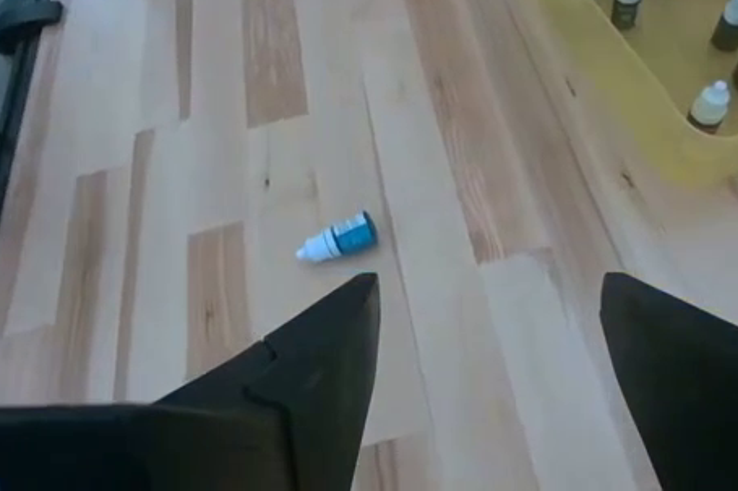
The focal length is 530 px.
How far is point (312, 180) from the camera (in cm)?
35.1
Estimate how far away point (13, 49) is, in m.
0.463
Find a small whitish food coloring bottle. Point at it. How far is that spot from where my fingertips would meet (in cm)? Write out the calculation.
Where the fingertips would meet: pixel (493, 292), depth ≈ 10.9 cm
Small whitish food coloring bottle: pixel (344, 239), depth ≈ 31.3 cm
Forward = object depth - fingertip depth = 31.3 - 10.9 = 20.4 cm
Right of the fingertips ≈ -6.8 cm
Down from the fingertips ≈ 0.3 cm
Straight-line distance = sqrt(forward^2 + right^2 + down^2) = sqrt(20.4^2 + (-6.8)^2 + 0.3^2) = 21.5 cm
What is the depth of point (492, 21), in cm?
39.8
